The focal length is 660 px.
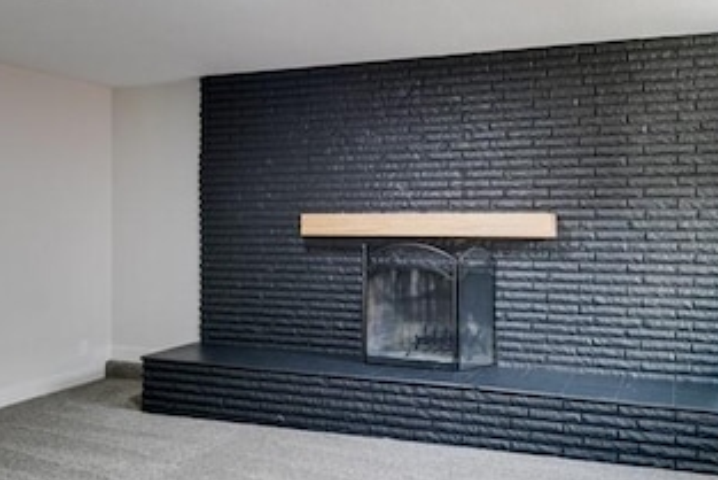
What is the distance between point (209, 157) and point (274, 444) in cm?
229

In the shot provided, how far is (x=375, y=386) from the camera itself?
3.96m

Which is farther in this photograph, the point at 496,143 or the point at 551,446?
the point at 496,143

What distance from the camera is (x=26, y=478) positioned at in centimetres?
352

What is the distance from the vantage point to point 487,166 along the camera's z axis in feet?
13.7

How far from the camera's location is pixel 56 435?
420 centimetres

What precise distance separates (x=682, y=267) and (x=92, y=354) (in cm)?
451

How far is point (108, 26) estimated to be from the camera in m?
3.82

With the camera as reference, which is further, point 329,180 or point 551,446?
point 329,180

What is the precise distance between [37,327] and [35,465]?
68.8 inches

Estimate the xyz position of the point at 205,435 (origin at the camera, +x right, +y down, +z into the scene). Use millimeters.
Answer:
(-870, 1145, 4093)

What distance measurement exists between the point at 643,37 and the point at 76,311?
15.1 feet

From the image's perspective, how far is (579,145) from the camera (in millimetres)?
3904

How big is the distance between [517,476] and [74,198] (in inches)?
157

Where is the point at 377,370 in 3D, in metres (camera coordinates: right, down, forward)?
(0.14, 0.81, 4.17)

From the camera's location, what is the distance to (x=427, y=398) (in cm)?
381

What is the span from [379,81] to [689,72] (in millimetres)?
1994

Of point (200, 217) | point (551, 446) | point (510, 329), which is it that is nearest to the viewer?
point (551, 446)

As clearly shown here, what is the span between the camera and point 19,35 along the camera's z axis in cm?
410

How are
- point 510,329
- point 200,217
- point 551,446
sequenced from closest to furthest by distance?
point 551,446 < point 510,329 < point 200,217

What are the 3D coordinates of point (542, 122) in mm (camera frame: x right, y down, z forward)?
(1169, -739, 3998)

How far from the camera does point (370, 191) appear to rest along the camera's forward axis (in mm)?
4570
